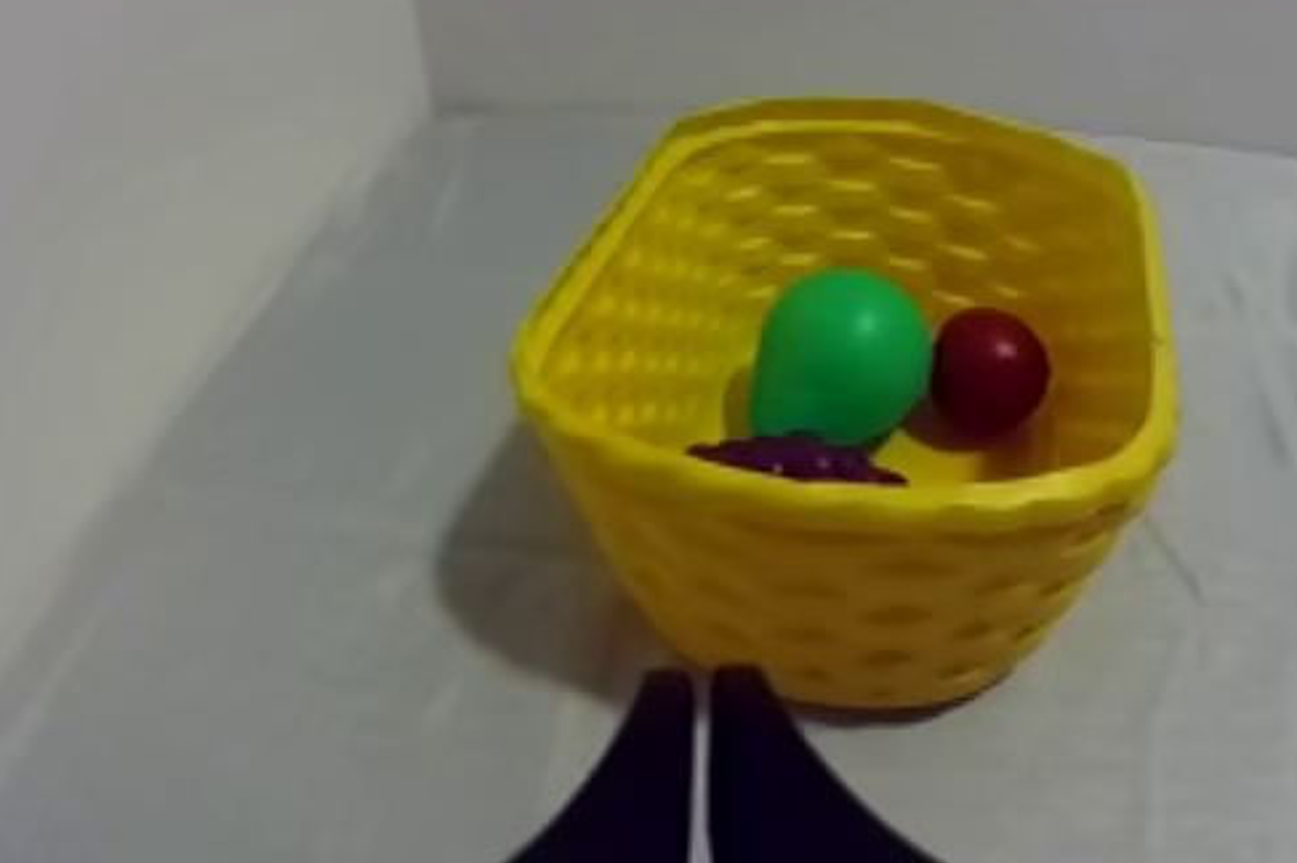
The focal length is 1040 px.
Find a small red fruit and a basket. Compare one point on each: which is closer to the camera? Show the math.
Small red fruit: pixel (989, 358), depth ≈ 39.0 cm
Basket: pixel (885, 592), depth ≈ 25.9 cm
Depths: 25.9 < 39.0
Answer: basket
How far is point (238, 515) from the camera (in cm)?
43.0
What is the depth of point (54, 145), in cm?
37.9
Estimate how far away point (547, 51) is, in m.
0.680
